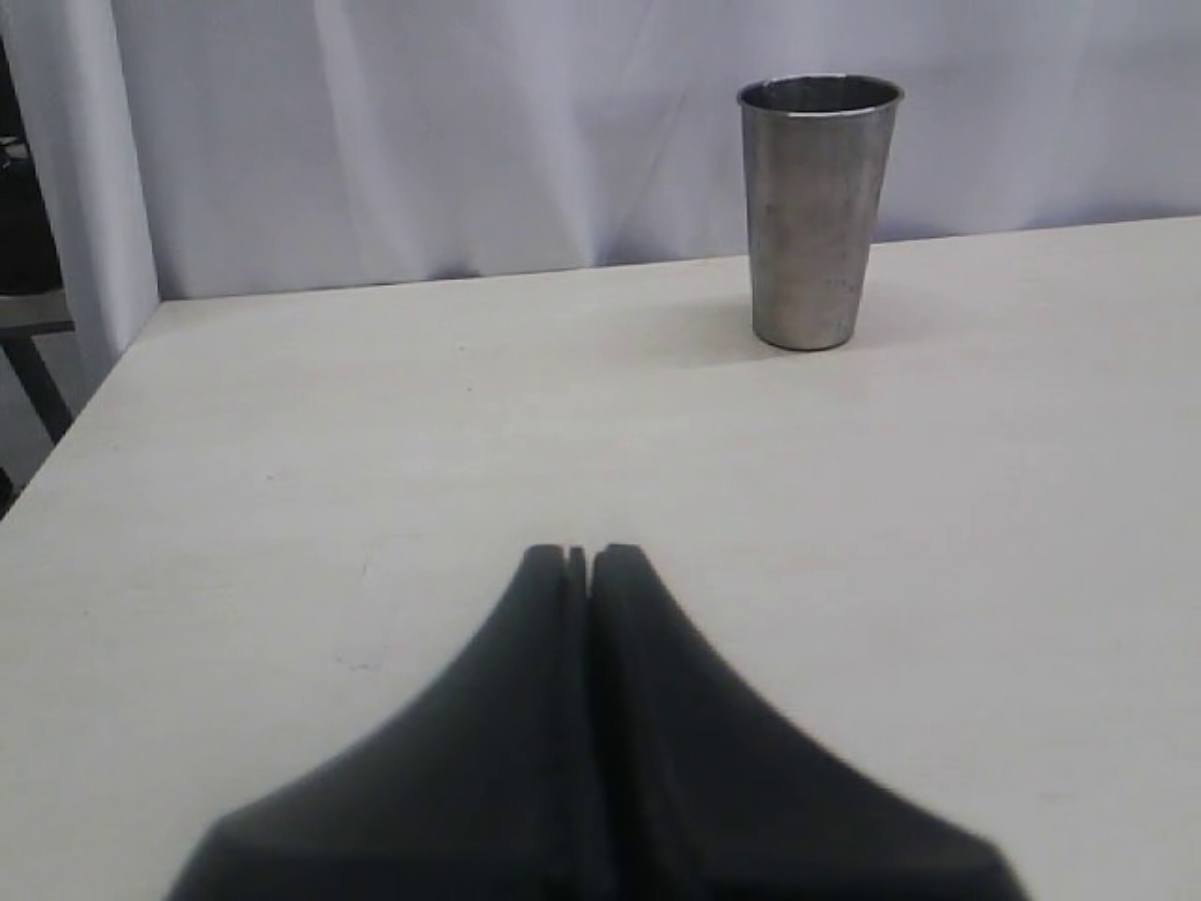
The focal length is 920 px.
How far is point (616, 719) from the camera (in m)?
0.080
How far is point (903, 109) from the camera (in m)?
0.652
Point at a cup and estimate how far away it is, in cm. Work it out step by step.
Location: (817, 209)
Edge pixels: (820, 76), (820, 350)
Size in the image = 350 - 76 = 274 px
Actual size ≈ 16.2 cm
Depth = focal length × actual size / size in the image = 920 × 16.2 / 274 = 54.4 cm
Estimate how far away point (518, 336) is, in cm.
58.9
